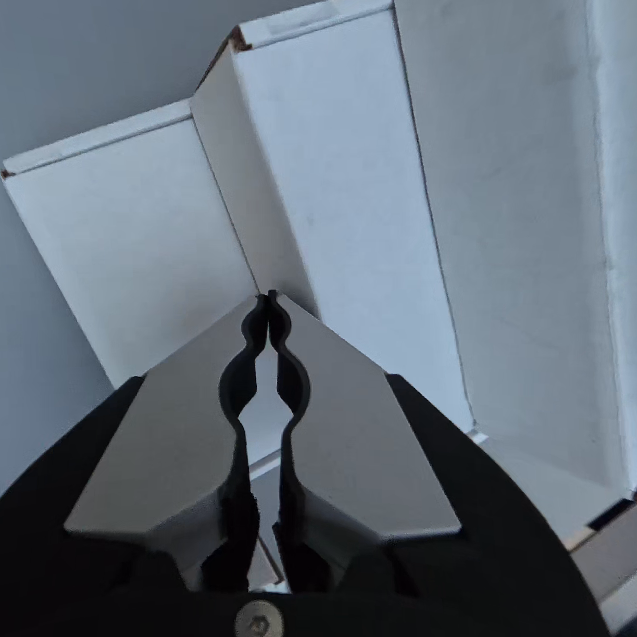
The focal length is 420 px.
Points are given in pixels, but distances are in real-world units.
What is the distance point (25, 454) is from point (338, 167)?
19.5 cm

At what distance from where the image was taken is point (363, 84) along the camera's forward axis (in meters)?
0.127

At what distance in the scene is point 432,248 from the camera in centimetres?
14.7

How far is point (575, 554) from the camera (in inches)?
16.91

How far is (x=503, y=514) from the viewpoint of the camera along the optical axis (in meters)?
0.069

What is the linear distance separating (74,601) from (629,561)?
23.76 inches

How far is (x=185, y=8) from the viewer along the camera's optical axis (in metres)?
0.191

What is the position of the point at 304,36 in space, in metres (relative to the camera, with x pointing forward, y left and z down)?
(0.117, 0.005, -0.075)

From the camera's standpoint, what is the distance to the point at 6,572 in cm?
5.3

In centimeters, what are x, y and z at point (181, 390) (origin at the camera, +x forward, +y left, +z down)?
(8.8, 3.1, 1.6)

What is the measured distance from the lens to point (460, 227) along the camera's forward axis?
0.137m

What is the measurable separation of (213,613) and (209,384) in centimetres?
4.9

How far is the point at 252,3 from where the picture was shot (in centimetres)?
20.6

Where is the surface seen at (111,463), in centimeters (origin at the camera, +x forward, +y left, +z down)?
(7.0, 3.8, 2.6)

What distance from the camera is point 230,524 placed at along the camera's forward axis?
0.074m

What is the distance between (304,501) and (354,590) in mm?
16
